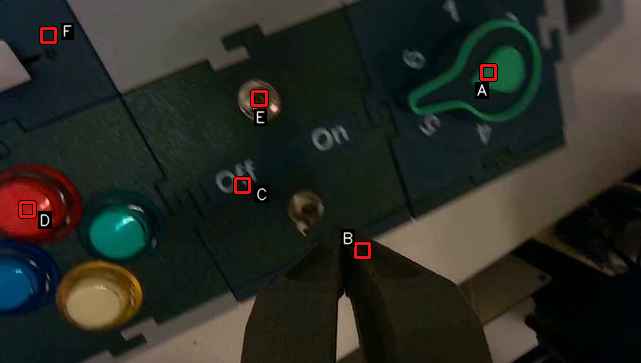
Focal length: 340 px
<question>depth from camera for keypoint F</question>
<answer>about 5 inches</answer>
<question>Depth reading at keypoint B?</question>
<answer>about 4 inches</answer>
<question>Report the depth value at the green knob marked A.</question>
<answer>about 6 inches</answer>
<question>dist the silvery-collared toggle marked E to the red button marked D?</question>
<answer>about 4 inches</answer>
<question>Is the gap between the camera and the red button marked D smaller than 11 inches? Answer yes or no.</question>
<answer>yes</answer>
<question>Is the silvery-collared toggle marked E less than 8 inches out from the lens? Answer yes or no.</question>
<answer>yes</answer>
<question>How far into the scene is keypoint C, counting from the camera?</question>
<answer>about 6 inches</answer>
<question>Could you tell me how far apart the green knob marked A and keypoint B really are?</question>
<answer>about 4 inches</answer>
